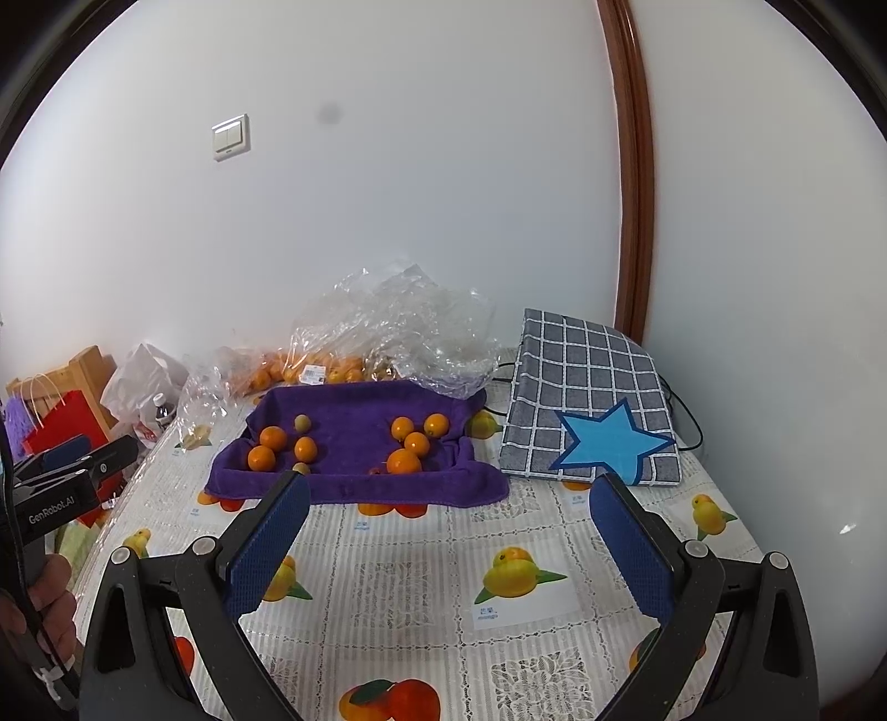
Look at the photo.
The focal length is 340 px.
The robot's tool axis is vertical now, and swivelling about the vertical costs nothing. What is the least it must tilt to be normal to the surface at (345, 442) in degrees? 1°
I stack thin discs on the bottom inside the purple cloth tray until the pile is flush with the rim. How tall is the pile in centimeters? 3.4 cm
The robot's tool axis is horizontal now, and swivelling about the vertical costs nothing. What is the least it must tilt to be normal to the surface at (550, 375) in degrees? 64°
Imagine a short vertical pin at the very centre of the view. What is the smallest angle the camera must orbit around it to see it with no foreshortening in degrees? 27°
